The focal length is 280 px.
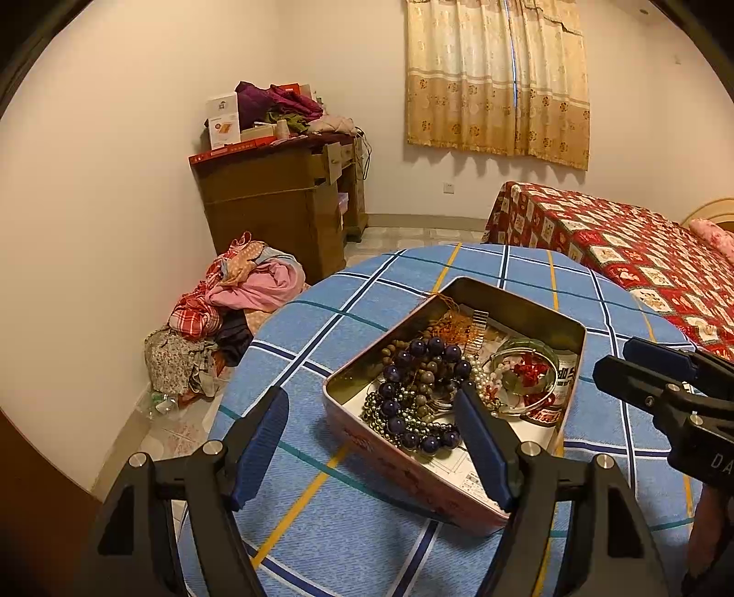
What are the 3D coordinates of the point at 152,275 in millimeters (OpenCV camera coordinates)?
(-840, -158, 844)

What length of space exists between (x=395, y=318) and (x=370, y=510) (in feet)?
0.64

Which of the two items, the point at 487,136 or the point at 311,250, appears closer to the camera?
the point at 311,250

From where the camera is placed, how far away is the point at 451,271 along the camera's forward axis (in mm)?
374

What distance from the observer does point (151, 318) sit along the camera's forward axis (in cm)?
85.5

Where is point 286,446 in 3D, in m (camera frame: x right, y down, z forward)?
(-0.059, 0.092, 0.180)

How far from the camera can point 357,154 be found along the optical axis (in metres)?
1.69

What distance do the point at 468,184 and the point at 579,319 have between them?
2022mm

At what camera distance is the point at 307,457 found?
0.573 ft

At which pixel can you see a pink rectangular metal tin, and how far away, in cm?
(414, 475), 13.8 cm

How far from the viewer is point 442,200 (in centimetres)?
206.6

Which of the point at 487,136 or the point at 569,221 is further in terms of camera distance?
the point at 487,136

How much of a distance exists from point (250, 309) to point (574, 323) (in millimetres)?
1033

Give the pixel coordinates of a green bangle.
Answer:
(534, 352)

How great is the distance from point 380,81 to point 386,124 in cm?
36.1

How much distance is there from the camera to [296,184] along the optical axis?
1014 mm

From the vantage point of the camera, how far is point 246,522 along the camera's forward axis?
0.425ft

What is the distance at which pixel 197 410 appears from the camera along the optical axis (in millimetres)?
879

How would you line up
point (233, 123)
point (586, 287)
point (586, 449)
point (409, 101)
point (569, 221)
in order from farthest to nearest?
point (409, 101) → point (233, 123) → point (569, 221) → point (586, 287) → point (586, 449)
